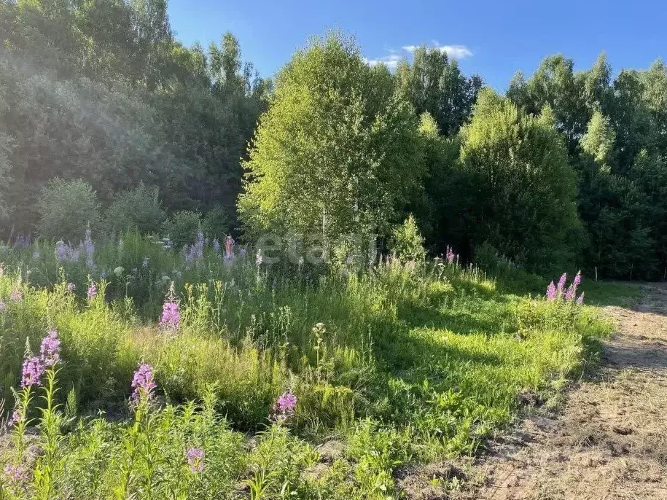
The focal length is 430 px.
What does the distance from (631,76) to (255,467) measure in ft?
104

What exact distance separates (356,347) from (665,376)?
3472 mm

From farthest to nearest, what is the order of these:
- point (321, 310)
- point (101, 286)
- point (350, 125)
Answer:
1. point (350, 125)
2. point (321, 310)
3. point (101, 286)

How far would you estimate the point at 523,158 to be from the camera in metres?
15.1

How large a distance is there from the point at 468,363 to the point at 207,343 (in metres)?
2.68

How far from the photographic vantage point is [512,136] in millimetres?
15131

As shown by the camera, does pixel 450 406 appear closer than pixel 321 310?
Yes

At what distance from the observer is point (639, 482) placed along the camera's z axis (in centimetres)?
287

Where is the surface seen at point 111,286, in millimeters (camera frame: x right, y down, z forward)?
(-3093, 511, 5888)

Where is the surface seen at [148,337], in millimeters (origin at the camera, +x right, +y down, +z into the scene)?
(-1710, 810, 3923)

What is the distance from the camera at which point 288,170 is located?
11627 mm

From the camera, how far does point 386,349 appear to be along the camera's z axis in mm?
5136

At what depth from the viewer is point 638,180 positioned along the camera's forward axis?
22.2 m

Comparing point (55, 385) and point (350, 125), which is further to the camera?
point (350, 125)

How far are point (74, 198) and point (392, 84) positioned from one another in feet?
30.4

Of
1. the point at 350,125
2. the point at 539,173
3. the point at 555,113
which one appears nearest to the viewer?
the point at 350,125

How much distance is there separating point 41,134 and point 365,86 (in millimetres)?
9798

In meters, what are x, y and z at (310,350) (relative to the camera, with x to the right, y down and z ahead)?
(-0.24, 1.04, 4.46)

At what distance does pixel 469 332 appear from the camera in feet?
19.7

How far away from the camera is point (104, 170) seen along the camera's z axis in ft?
45.6

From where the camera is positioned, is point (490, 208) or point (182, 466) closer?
point (182, 466)

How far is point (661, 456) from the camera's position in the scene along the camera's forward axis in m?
3.20

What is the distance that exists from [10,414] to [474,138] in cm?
1601
